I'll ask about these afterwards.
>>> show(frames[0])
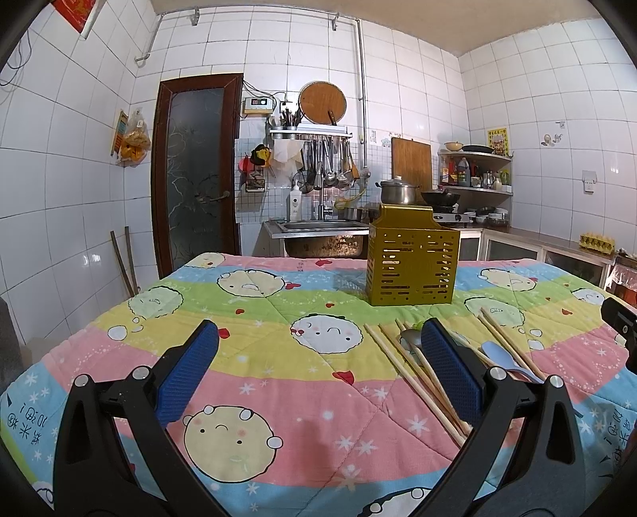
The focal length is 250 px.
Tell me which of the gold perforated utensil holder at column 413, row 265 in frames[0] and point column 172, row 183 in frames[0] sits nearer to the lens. The gold perforated utensil holder at column 413, row 265 in frames[0]
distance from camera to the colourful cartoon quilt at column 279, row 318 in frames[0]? Roughly 34 centimetres
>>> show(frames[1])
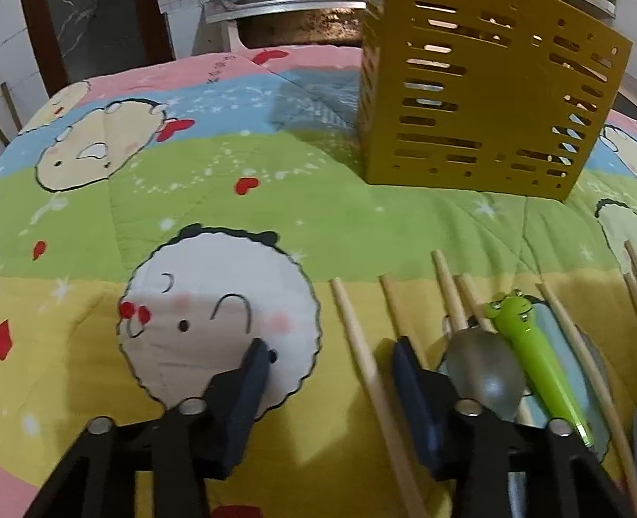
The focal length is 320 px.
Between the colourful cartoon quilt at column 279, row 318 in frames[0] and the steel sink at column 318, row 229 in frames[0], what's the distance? Roughly 93 centimetres
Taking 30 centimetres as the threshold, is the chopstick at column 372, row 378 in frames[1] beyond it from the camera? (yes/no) No
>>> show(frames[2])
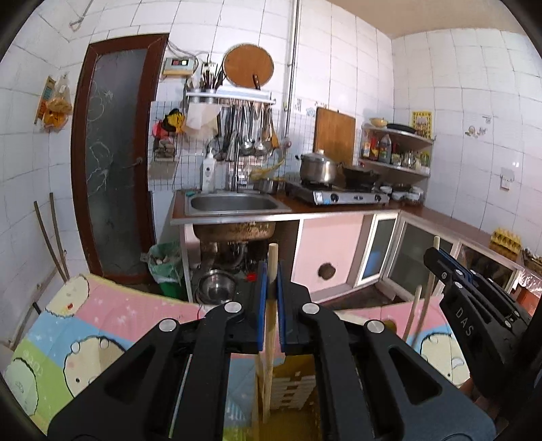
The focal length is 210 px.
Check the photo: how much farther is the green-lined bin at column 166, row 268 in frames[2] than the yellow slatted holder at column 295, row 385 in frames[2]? Roughly 88 centimetres
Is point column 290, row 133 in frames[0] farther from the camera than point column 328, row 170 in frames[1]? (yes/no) Yes
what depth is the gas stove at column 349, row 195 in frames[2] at Roughly 120 centimetres
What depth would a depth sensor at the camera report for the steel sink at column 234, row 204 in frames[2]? Roughly 109 centimetres
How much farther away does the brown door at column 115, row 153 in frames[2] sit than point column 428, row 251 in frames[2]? Roughly 90 centimetres
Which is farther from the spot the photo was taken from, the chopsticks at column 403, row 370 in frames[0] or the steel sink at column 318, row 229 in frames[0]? The steel sink
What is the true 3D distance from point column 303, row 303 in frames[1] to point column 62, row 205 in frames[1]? Roughly 19 centimetres
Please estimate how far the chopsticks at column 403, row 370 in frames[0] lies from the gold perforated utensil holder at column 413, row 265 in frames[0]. Roughly 19 centimetres
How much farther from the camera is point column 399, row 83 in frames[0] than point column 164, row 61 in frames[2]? 76 centimetres
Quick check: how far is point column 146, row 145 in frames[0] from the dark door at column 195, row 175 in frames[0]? Roughly 45 centimetres
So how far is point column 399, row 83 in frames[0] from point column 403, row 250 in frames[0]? Roughly 209 centimetres
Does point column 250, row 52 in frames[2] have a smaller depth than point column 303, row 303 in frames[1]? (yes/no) No
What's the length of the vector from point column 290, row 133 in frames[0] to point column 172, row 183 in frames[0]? Roughly 89 centimetres
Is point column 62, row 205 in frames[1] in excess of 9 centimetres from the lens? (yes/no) Yes
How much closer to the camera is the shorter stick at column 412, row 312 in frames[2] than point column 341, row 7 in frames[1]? 55 centimetres
